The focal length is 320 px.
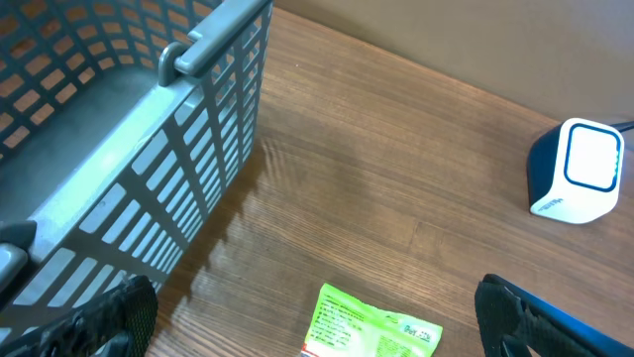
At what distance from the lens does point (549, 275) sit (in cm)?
42.6

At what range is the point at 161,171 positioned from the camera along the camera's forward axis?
0.636 feet

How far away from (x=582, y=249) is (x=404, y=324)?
0.984 feet

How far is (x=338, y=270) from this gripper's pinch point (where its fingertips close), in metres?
0.309

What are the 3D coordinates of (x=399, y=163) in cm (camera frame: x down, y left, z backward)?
(-2.3, -12.0, -47.0)

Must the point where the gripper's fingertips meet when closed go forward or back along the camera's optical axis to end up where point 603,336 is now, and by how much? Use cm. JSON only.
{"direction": "back", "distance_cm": 3.4}

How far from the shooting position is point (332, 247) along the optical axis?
1.326ft

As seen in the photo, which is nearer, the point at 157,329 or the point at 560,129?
the point at 157,329

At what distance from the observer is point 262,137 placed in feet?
1.507

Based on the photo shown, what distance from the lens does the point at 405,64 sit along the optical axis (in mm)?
557

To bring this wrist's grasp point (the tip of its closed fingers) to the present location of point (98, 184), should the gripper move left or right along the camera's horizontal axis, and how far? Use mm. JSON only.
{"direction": "left", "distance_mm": 83}

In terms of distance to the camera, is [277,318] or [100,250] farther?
[277,318]

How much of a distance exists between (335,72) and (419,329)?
1.290ft

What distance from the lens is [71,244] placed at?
0.478 feet

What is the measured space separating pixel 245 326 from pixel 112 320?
308mm

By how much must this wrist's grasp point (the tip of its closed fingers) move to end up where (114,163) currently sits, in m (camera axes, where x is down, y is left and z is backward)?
(-0.040, 0.080, -0.033)

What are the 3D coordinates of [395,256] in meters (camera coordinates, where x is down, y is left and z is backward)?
(0.099, -0.100, -0.410)

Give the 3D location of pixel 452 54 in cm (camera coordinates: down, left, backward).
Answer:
(-20.6, -22.2, -52.6)

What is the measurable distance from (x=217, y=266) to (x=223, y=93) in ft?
0.656

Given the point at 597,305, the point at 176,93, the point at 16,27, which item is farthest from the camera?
the point at 597,305

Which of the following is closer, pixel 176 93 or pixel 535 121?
pixel 176 93

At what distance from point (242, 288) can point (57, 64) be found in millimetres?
334

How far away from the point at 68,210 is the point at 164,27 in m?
0.304

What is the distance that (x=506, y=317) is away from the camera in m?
0.080

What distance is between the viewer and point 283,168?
0.443m

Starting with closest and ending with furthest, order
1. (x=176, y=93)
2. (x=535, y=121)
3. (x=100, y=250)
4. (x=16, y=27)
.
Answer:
1. (x=176, y=93)
2. (x=100, y=250)
3. (x=16, y=27)
4. (x=535, y=121)

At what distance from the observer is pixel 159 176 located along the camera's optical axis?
19.6 cm
